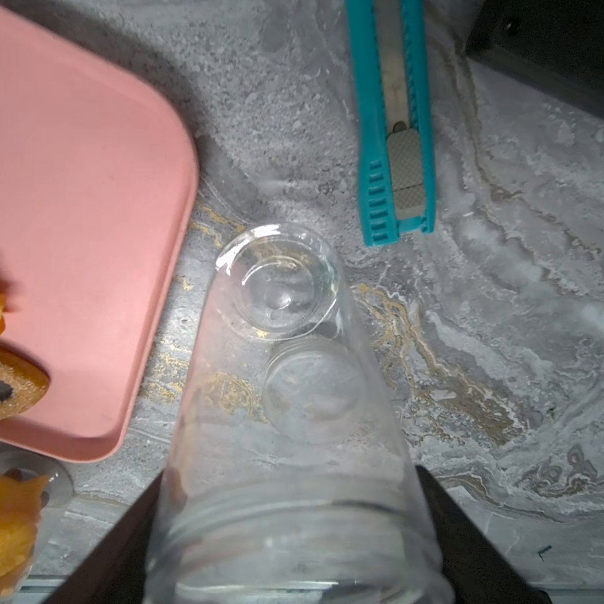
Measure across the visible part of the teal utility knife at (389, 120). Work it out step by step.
Actual span ≈ 3.0 cm
Edges: (359, 123), (430, 118)
Span in the image = sqrt((430 - 359)^2 + (123 - 118)^2) = 71 px
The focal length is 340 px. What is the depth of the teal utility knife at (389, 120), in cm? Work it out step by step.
Depth = focal length * actual span / span in the image = 340 * 3.0 / 71 = 14.4 cm
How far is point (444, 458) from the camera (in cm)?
23.4
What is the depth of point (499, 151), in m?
0.16
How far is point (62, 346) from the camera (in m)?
0.20
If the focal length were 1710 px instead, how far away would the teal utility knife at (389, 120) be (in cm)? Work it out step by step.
Depth = focal length * actual span / span in the image = 1710 * 3.0 / 71 = 72.3 cm
